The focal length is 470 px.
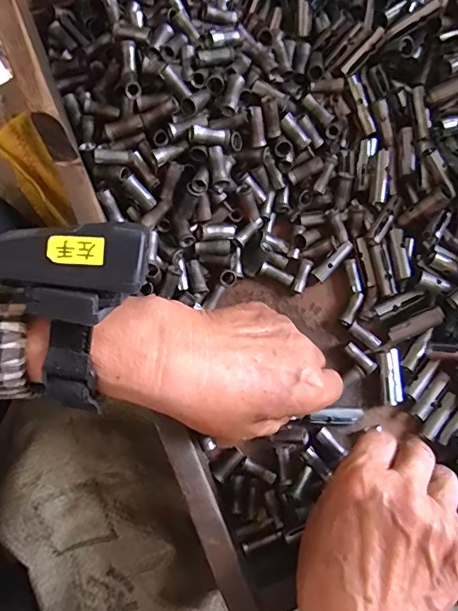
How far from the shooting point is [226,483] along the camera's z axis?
320 millimetres

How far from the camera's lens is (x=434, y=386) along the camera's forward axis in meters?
0.333

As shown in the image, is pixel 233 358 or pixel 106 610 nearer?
pixel 233 358

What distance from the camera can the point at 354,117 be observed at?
351mm

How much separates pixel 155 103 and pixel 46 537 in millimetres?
296

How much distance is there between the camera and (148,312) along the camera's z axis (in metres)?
0.247

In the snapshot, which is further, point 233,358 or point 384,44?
point 384,44

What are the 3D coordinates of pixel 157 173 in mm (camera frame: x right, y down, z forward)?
(-47, -87, 311)

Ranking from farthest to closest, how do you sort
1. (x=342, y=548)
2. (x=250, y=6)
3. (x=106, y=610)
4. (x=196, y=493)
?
1. (x=250, y=6)
2. (x=106, y=610)
3. (x=196, y=493)
4. (x=342, y=548)

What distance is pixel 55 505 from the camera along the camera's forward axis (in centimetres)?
31.7

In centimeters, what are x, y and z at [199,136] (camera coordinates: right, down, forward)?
(-1.8, -10.6, 29.4)

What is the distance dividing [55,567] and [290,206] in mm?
299

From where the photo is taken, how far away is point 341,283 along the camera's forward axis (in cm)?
35.0

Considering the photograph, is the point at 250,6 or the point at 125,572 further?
the point at 250,6

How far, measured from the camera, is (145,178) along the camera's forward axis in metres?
0.313

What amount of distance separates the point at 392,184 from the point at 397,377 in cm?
13.8

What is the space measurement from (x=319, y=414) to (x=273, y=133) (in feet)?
0.636

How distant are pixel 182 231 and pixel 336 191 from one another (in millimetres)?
117

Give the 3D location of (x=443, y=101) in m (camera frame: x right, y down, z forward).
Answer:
(0.146, -0.140, 0.323)

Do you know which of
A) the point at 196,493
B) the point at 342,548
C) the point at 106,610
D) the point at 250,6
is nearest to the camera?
the point at 342,548

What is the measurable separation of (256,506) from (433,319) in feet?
0.578

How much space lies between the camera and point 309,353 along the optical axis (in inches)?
10.53

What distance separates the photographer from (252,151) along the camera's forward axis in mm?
314
